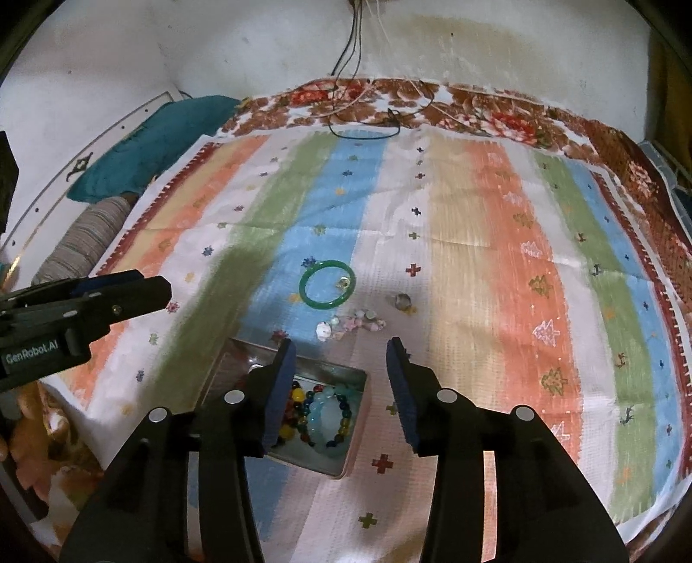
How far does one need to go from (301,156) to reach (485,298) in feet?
1.583

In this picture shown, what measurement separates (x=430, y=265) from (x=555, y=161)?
547 millimetres

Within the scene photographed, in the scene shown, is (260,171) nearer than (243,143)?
Yes

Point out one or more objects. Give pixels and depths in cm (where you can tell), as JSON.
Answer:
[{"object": "striped cloth", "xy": [498, 269], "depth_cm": 31.5}, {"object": "green bangle", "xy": [328, 289]}, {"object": "small ring", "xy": [403, 300]}, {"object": "open tin", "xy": [355, 438]}]

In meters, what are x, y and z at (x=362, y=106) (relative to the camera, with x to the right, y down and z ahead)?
(0.053, -0.548, 0.696)

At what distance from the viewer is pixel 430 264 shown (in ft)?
1.086

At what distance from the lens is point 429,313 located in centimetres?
29.2

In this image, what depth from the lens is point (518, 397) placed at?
217 mm

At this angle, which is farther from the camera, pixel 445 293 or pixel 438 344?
pixel 445 293

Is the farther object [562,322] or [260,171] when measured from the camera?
[260,171]

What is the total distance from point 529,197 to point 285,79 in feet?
3.052

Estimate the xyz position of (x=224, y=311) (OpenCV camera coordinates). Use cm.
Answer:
(-15.9, 3.7, 32.4)

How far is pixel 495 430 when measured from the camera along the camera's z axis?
0.060 metres

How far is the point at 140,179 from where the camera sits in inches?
21.92

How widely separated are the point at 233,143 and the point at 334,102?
349mm

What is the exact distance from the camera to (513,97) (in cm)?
60.3

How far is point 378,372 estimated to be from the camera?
0.261 m

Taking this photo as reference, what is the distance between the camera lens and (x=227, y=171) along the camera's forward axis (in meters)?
0.572
